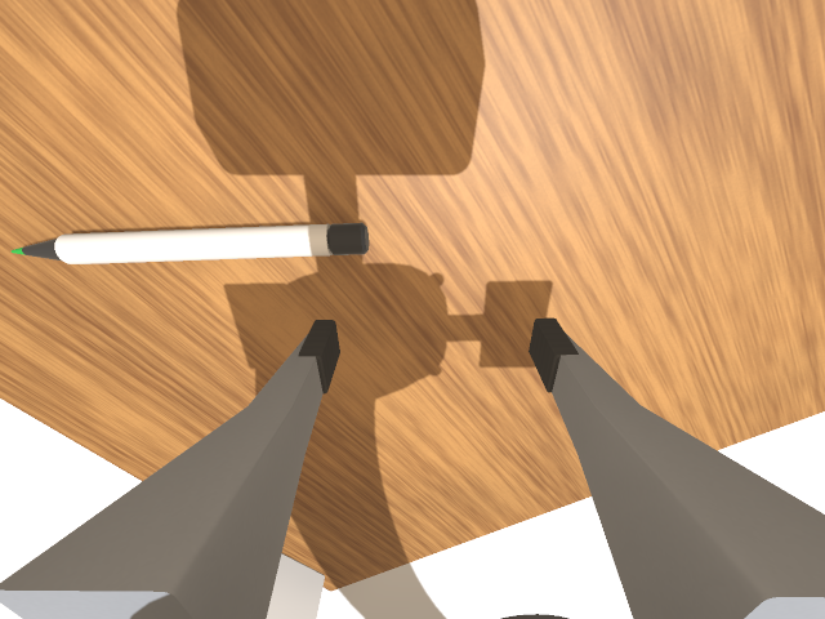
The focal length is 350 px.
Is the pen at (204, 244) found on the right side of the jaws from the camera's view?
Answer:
No
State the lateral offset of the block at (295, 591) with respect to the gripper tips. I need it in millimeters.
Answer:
73 millimeters left
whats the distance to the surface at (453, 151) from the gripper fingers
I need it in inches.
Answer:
Roughly 2 inches
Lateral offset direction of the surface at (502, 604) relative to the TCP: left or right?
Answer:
Right
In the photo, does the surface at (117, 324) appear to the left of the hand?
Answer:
Yes
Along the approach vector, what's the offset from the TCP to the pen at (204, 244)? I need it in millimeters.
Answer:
Roughly 6 millimeters
